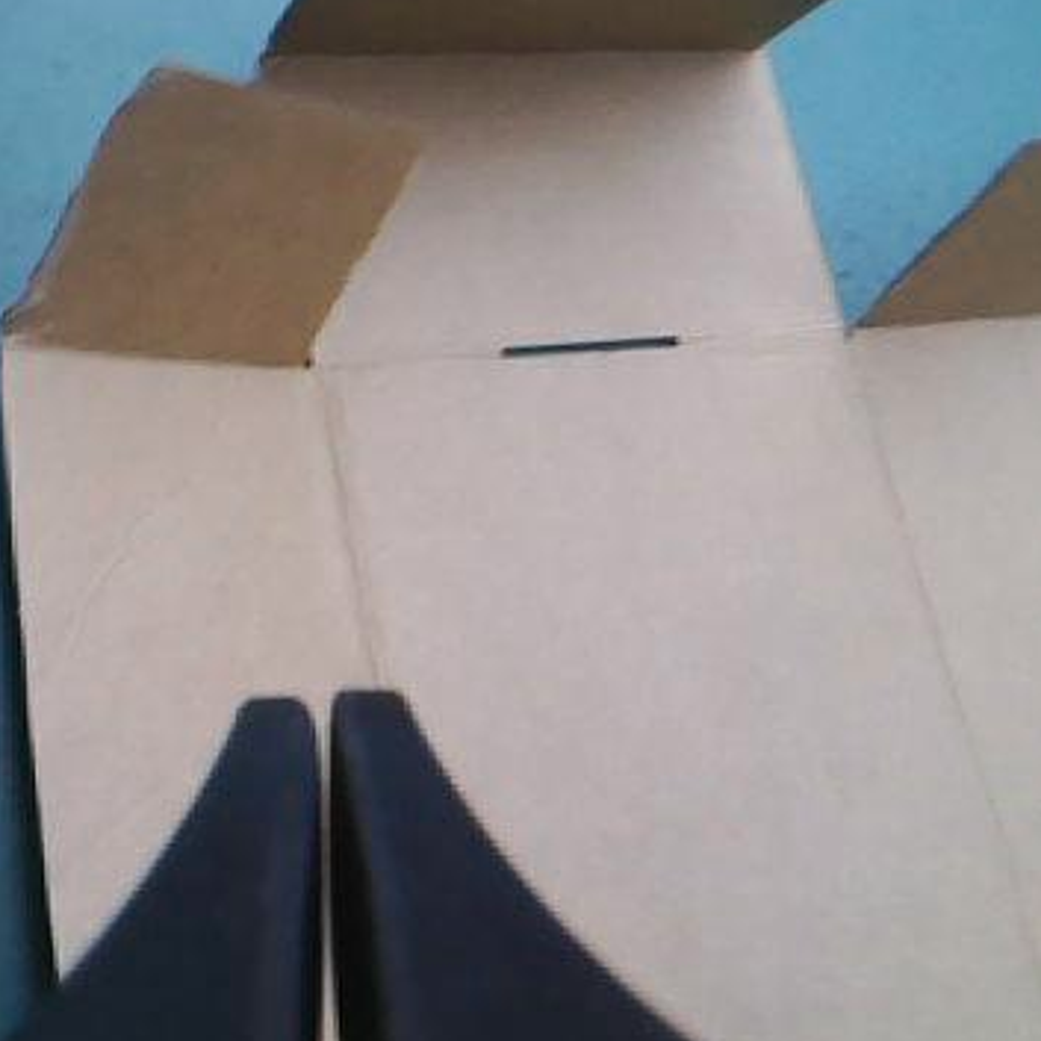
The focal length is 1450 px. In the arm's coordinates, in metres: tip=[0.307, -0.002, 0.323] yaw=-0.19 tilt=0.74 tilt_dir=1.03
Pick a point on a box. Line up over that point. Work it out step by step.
Box: pixel (650, 552)
Where the gripper would land: (7, 883)
Offset right in the picture ≈ 0.183 m
Offset up in the picture ≈ 0.090 m
Picture right, in the arm's axes = (cos(yaw), sin(yaw)) = (cos(-0.19), sin(-0.19)) = (0.982, -0.189)
Picture up, in the arm's axes = (-sin(yaw), cos(yaw)) = (0.189, 0.982)
Move = offset right × picture right + offset up × picture up = 0.183 × (0.982, -0.189) + 0.090 × (0.189, 0.982) = (0.197, 0.054) m
New position = tip + move = (0.307, -0.002) + (0.197, 0.054) = (0.504, 0.052) m
Length of the move = √(0.197² + 0.054²) = 0.204 m
Lined up already (within 0.02 m)? 0.204 ≥ 0.02, so no
